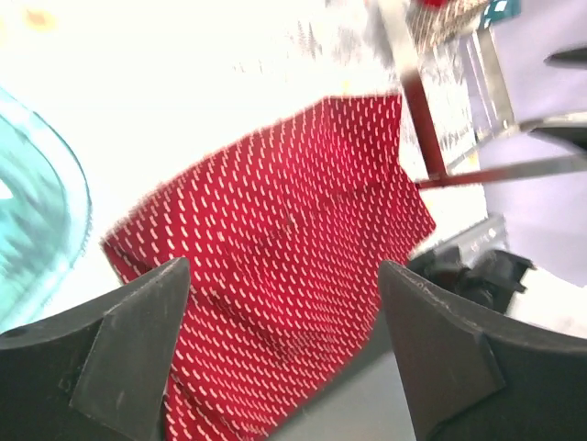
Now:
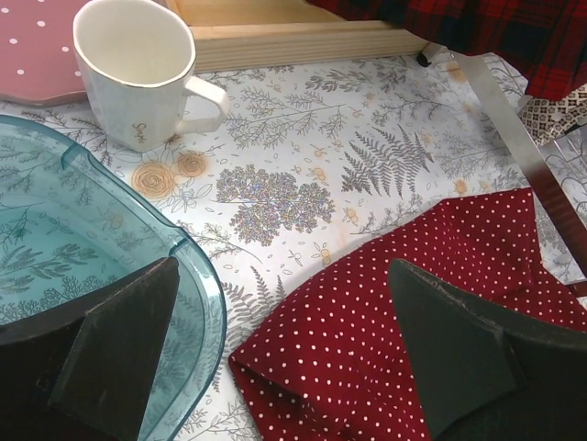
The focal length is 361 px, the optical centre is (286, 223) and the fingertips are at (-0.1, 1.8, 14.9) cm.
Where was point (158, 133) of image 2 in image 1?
out of view
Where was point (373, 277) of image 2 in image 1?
[249, 172]
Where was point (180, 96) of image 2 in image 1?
out of view
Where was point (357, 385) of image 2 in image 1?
[226, 263]
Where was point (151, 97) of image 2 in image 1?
out of view
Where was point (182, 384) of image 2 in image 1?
[49, 262]
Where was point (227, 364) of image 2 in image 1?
[102, 249]
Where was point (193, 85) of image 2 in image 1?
out of view
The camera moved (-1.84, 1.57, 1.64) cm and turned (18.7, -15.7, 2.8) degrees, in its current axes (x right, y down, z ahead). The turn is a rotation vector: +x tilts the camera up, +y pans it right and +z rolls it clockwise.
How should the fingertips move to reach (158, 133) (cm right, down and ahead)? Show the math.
Same point in image 1: out of view, so can't triangulate
Estimated depth ≈ 31.4 cm
Right of the camera = (x − centre x) × depth ÷ focal length = (158 − 286) × 31.4 ÷ 361 = -11.1 cm
Down from the camera = (y − centre y) × depth ÷ focal length = (133 − 223) × 31.4 ÷ 361 = -7.8 cm
Offset = (right, down, depth) − fingertips = (-11.1, -7.8, 31.4) − (-0.1, 1.8, 14.9) = (-11.0, -9.6, 16.5) cm
Would closing now pinch that exact spot? no
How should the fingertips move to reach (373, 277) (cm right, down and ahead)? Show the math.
Same point in image 1: (249, 172)
Lens distortion: small
With the camera's turn undone = (249, 172) rotated by (-18.7, 15.7, -2.8) degrees = (350, 291)
Disparity in x = 350 − 373 = -23 px
Pixels from centre = 350 − 286 = 64 px
Depth = (focal length × move right − pixels from centre × move ahead) ÷ disparity = (361 × (-1.84) − 64 × 1.64) ÷ (-23) = (-664.24 − 104.96) ÷ (-23) = -769.2 ÷ (-23) = 33.4 cm
Right of the camera = (x − centre x) × depth ÷ focal length = (373 − 286) × 33.4 ÷ 361 = 8.0 cm
Down from the camera = (y − centre y) × depth ÷ focal length = (277 − 223) × 33.4 ÷ 361 = 5.0 cm
Offset = (right, down, depth) − fingertips = (8.0, 5.0, 33.4) − (-0.1, 1.8, 14.9) = (8.1, 3.2, 18.5) cm
Would closing now pinch that exact spot? no
